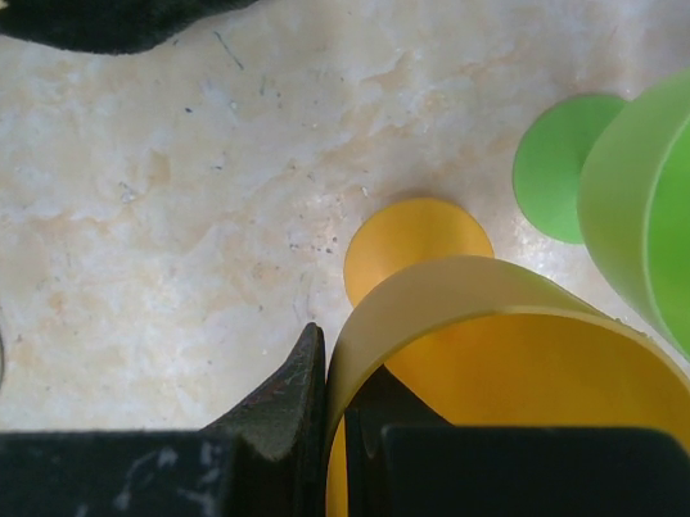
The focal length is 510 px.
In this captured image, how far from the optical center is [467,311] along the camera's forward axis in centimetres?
9.3

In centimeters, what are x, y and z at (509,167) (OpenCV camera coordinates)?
(8.6, -4.7, 26.1)

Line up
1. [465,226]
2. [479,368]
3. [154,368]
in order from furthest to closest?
[154,368]
[465,226]
[479,368]

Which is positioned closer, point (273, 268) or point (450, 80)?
point (450, 80)

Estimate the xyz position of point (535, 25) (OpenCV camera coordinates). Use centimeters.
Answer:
(9.3, -11.4, 24.5)

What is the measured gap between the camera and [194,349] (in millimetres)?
310

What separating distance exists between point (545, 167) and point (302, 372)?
0.20 metres

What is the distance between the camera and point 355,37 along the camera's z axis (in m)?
0.26

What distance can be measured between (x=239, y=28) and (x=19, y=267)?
20.0 centimetres

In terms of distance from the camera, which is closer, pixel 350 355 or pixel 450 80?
pixel 350 355

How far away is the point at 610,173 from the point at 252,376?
0.24 meters

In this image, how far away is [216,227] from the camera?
0.29 metres

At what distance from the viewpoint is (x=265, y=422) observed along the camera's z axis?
3.09 inches

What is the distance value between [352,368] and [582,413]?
0.07 m

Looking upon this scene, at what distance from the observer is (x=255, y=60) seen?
26.7 centimetres

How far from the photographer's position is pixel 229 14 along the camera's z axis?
0.863 ft

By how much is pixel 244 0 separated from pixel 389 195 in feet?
0.38

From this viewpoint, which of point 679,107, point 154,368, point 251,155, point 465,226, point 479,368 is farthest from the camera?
point 154,368

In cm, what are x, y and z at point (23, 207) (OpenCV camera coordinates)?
(-19.4, -3.1, 30.4)

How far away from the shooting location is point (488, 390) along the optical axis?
153 millimetres

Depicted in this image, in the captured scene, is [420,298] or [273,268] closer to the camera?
[420,298]

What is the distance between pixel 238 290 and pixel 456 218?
13.4cm

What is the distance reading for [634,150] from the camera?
11.7 cm
